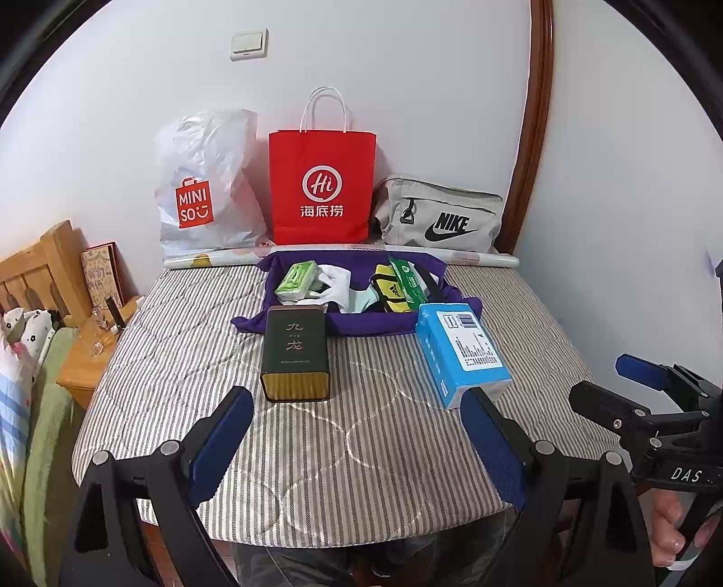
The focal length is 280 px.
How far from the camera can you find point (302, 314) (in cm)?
36.8

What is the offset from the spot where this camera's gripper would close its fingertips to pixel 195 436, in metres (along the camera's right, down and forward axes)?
(-0.053, 0.006, -0.057)

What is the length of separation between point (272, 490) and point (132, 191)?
809mm

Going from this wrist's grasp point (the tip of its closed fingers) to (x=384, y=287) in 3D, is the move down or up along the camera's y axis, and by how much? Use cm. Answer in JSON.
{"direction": "up", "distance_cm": 7.9}

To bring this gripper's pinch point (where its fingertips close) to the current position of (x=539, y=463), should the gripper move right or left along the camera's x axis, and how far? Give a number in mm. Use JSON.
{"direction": "right", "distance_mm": 55}

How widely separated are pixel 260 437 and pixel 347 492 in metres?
0.12

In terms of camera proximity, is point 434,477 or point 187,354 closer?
point 434,477

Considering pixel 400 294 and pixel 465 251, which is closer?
pixel 400 294

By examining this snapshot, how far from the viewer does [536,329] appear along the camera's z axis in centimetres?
49.1

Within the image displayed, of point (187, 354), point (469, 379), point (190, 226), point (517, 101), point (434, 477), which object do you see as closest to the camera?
point (434, 477)

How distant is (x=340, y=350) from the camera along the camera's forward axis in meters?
0.41

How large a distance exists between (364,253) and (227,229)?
298mm

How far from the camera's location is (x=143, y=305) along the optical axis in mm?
439

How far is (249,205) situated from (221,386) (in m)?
0.39

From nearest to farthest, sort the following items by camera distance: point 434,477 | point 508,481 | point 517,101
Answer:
point 508,481, point 434,477, point 517,101

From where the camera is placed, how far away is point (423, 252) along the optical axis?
0.59 m

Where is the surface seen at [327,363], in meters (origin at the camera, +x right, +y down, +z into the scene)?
(-0.034, 0.056, 0.312)

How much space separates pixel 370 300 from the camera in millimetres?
458

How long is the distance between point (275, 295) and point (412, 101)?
1.913ft

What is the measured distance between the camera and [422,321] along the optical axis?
41.0 centimetres

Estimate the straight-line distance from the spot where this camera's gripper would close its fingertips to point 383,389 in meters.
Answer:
0.24

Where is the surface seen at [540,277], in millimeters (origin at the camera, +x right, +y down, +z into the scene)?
(561, -110, 709)

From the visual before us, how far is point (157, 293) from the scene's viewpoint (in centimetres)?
46.6

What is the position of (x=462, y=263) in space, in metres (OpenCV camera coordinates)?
(0.262, -0.124, 0.645)

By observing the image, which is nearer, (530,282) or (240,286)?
(240,286)

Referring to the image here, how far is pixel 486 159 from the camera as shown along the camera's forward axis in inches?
26.25

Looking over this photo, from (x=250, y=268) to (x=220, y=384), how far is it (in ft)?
0.97
